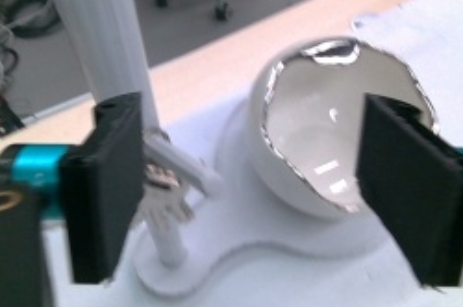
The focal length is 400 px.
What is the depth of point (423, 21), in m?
0.467
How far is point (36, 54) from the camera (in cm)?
134.8
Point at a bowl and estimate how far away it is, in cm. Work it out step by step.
Position in the image: (315, 80)
Edges: (274, 191), (388, 52)
Span in pixels = sqrt((388 - 274)^2 + (191 - 52)^2) = 180 px
True span ≈ 13.2 cm
Depth = focal length * true span / span in pixels = 400 * 13.2 / 180 = 29.3 cm
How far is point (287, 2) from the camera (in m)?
1.504
